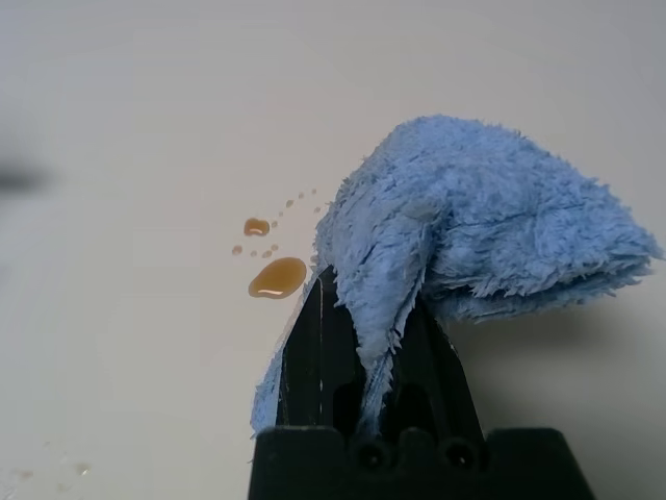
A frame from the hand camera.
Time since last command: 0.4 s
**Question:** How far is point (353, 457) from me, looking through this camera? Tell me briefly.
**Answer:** The range from the camera to point (353, 457) is 60 mm.

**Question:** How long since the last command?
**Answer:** It has been 0.4 s since the last command.

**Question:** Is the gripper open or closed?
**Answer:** The gripper is closed on the item between its jaws.

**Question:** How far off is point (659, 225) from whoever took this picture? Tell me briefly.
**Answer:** The camera depth at point (659, 225) is 183 mm.

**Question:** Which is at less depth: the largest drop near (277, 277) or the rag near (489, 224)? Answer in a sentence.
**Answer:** Of the largest drop near (277, 277) and the rag near (489, 224), the lower depth value goes to the rag.

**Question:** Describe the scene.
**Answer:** A black gripper holds a fluffy blue cloth over a plain, pale surface. Several amber-brown drops of liquid lie on the surface to the left of the cloth. A few faint droplets are also visible near the bottom left corner.

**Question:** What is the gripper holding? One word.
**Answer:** Cloth

